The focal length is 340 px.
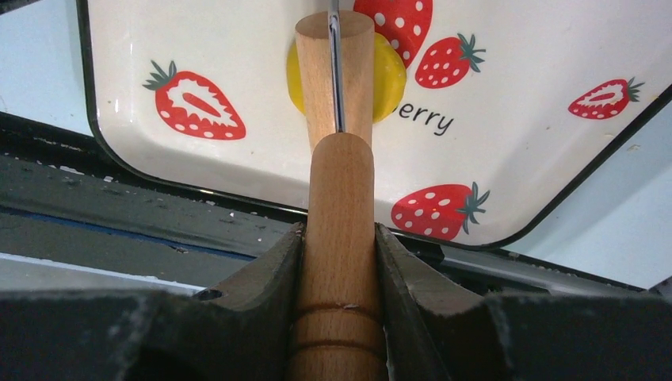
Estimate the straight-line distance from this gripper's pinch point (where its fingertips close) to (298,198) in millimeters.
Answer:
132

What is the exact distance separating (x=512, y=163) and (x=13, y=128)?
37.0cm

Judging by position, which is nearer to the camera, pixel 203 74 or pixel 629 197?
pixel 203 74

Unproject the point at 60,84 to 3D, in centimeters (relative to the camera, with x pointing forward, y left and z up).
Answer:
(21.1, 17.4, 6.7)

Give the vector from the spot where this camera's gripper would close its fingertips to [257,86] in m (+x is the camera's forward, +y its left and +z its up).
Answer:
(0.067, 0.051, 0.084)

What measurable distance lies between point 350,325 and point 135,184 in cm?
23.8

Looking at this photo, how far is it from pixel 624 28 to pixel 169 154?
12.07 inches

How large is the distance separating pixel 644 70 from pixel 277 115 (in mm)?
247

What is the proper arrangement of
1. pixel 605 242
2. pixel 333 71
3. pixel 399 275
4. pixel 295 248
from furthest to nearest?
pixel 605 242 > pixel 333 71 > pixel 295 248 > pixel 399 275

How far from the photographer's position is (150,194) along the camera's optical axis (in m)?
0.27

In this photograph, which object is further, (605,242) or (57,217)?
(605,242)

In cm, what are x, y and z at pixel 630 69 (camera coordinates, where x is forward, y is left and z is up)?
(22.4, -19.4, 8.1)

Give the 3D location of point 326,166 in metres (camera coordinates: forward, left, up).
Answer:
(0.143, 0.005, 0.011)

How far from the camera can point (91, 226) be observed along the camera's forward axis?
11.39 inches

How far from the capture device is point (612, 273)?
396mm

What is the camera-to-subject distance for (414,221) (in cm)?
30.1

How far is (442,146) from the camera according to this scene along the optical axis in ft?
0.84

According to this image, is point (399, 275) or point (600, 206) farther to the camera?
point (600, 206)

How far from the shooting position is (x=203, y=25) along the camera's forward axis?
191mm

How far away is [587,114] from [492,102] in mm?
75

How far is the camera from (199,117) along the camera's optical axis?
227 millimetres

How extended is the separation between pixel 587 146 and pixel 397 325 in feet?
0.83

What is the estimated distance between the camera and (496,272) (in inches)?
14.71

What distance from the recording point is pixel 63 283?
33.8 cm

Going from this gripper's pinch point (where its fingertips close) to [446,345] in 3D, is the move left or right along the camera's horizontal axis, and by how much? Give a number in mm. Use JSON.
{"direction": "right", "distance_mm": 17}

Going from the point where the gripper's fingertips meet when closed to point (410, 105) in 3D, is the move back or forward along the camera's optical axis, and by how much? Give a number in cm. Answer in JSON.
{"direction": "forward", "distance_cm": 8.4}

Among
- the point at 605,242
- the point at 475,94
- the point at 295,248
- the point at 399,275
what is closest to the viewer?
the point at 399,275
